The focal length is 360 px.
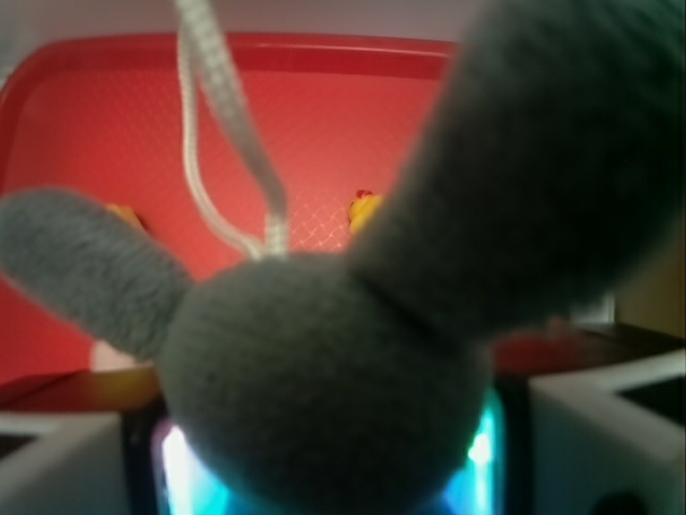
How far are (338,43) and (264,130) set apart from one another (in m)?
0.07

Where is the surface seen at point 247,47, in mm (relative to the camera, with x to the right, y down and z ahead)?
(-62, -137, 225)

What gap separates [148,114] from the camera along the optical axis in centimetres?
23.3

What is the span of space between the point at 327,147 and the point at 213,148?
0.08 metres

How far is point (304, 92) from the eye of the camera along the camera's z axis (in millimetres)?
231

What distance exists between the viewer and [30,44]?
0.752 ft

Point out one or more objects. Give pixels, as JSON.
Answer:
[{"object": "gray animal", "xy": [321, 398]}]

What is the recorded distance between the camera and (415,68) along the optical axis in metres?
0.23

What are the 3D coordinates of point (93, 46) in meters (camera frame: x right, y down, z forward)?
(-0.176, -0.150, 0.227)

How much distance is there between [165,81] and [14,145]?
0.13 metres

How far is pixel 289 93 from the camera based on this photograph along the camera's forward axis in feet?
0.76

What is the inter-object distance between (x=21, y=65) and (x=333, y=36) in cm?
24.0

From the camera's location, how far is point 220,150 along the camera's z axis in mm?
233

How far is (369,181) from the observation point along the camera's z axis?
8.96 inches

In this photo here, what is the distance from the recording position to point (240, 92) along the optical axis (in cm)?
23.1
